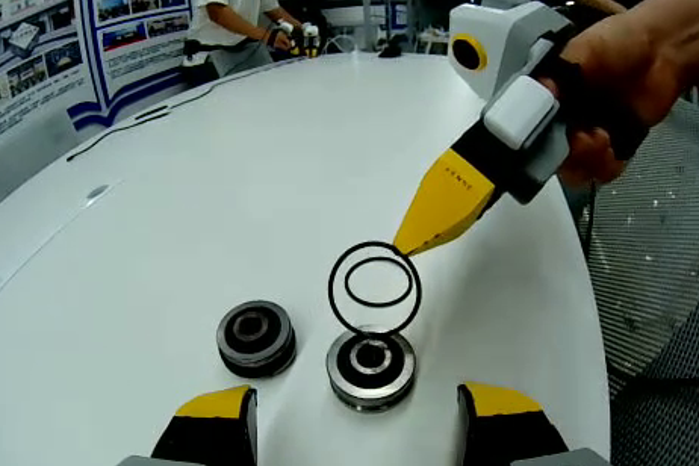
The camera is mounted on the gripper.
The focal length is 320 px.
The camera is 15 centimetres above the table.
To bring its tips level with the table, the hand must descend 3 centimetres.
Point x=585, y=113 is 12 centimetres above the table.
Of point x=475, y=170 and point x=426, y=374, point x=426, y=374 is lower.
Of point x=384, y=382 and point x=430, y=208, point x=384, y=382 is lower.
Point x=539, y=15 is 17 centimetres above the table.
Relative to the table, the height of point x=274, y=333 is 2 centimetres.
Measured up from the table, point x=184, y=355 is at 0 centimetres.
